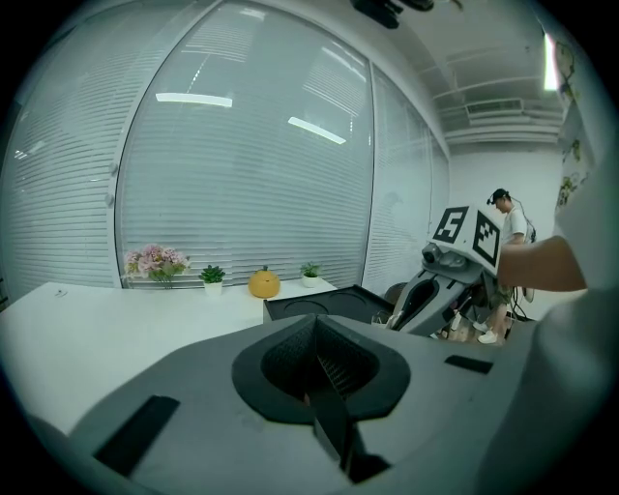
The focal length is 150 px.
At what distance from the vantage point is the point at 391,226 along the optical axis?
2.740ft

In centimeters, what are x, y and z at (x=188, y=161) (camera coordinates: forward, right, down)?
(31.8, -36.0, -25.0)

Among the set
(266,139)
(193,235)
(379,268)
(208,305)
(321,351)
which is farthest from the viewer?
(379,268)

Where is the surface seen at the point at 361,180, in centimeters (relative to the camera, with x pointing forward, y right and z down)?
(66.2, 24.9, -32.8)

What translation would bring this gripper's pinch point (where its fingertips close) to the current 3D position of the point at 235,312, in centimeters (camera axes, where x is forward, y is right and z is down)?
(20.6, -19.2, 10.9)

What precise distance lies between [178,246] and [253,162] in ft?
1.146

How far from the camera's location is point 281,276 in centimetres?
53.7

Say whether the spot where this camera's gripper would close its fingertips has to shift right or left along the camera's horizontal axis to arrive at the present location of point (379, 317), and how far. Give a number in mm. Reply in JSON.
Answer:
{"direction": "right", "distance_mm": 125}

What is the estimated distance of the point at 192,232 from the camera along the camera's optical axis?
0.364m

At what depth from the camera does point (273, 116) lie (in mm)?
413

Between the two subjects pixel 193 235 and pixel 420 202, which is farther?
pixel 420 202

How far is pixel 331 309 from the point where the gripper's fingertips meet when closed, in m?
0.178

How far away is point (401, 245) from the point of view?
3.072ft

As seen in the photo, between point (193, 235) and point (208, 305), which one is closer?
point (208, 305)

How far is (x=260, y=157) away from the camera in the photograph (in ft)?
1.397

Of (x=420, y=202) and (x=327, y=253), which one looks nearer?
(x=327, y=253)

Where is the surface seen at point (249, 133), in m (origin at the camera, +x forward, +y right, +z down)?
(0.390, -0.203, -0.373)

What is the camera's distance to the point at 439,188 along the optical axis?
4.020ft

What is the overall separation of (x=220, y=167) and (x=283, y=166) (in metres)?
0.211

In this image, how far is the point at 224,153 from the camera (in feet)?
1.209

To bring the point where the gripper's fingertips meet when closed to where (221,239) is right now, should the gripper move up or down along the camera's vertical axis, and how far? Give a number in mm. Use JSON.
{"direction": "up", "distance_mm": 76}

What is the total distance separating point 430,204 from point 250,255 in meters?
1.565

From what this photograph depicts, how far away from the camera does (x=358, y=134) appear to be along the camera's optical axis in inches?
24.17

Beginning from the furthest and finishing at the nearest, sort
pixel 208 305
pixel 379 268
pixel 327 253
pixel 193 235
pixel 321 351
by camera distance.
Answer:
pixel 379 268 > pixel 327 253 > pixel 193 235 > pixel 208 305 > pixel 321 351

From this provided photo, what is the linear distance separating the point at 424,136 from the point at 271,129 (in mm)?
1483

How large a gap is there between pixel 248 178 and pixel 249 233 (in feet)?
0.586

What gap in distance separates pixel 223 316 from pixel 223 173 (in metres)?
0.403
